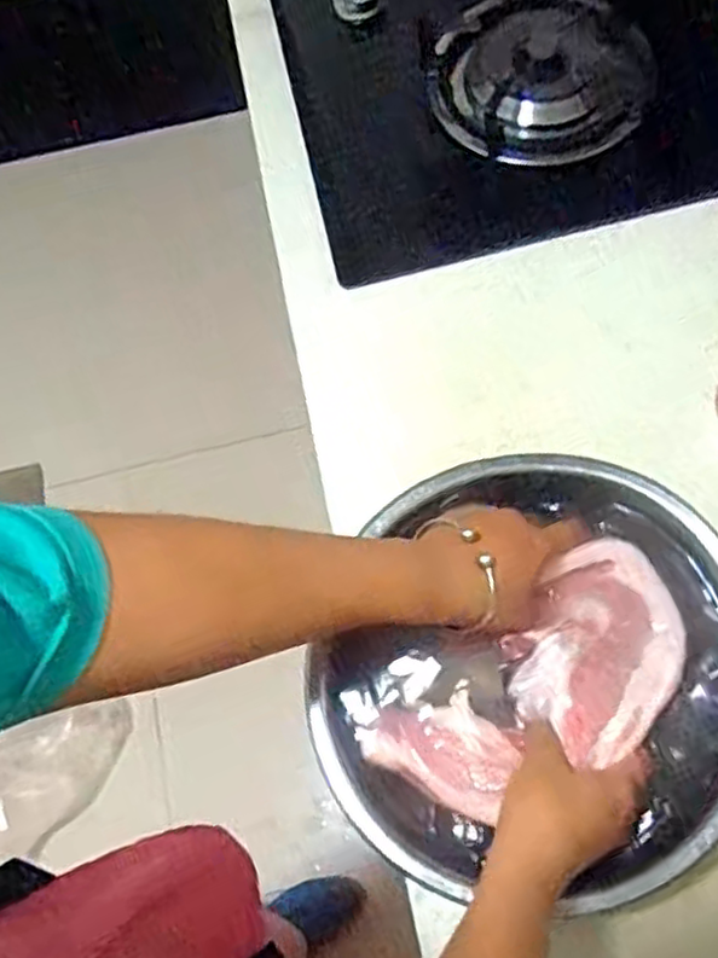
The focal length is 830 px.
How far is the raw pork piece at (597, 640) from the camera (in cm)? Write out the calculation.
Endpoints: (600, 538), (600, 770)
Physical size ≈ 15.3 cm
Size in pixels = 770 − 538 = 232 px
Depth = focal length × physical size / size in pixels = 830 × 15.3 / 232 = 54.7 cm
